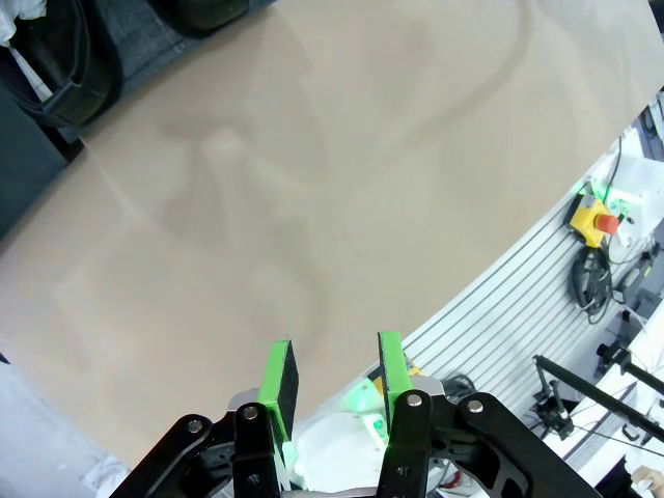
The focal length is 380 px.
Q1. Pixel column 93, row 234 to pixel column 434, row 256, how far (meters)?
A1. 0.365 m.

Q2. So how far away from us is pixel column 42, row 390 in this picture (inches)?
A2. 12.9 in.

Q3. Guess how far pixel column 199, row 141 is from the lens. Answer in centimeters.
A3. 32.1 cm.

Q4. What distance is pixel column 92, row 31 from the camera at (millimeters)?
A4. 165 mm.

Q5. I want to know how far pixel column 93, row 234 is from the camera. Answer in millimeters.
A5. 313 mm.

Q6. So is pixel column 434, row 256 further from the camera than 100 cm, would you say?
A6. No.

